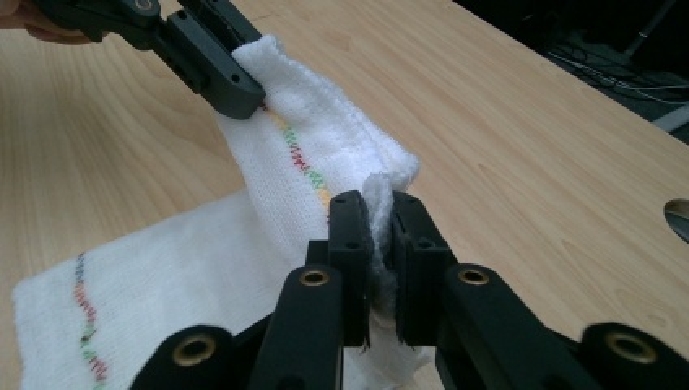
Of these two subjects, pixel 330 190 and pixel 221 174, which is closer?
pixel 330 190

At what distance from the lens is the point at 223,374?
50mm

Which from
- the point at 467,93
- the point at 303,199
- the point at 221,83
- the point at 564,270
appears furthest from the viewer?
the point at 467,93

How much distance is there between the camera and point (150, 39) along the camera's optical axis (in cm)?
12.4

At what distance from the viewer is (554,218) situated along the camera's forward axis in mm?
240

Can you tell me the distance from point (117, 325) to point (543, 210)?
0.266m

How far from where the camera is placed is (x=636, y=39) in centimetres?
168.7

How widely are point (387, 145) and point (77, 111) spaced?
263mm

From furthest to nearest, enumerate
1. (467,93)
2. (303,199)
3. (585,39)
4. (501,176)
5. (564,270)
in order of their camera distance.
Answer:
(585,39) → (467,93) → (501,176) → (564,270) → (303,199)

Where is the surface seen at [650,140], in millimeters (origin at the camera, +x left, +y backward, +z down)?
(-265, -303, -47)

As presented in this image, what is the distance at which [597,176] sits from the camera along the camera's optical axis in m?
0.269

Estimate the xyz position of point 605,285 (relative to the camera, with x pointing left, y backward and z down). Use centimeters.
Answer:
(-15.9, -21.3, 5.5)

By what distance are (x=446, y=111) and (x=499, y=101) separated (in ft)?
0.186

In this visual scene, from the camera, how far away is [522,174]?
0.263 m

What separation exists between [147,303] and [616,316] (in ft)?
0.850

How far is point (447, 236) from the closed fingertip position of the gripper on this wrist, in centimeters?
12.7

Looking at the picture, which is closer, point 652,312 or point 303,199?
point 303,199

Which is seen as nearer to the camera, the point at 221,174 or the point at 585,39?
the point at 221,174

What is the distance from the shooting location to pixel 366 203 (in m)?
0.095

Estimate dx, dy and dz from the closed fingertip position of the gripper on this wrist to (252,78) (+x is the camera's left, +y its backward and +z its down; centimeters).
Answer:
(4.2, -1.7, -4.9)

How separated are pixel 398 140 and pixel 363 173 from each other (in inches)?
6.93

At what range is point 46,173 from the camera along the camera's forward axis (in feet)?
0.737

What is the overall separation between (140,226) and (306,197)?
15.1 cm

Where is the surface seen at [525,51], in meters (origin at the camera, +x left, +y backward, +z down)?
(-0.194, -0.375, -0.154)

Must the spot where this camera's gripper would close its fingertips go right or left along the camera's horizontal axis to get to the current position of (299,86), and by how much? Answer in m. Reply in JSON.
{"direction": "left", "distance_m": 0.024}

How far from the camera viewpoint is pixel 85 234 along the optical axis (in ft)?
0.661

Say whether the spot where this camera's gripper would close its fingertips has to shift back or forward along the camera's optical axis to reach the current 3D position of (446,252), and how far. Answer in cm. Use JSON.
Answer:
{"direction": "back", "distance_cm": 4.0}
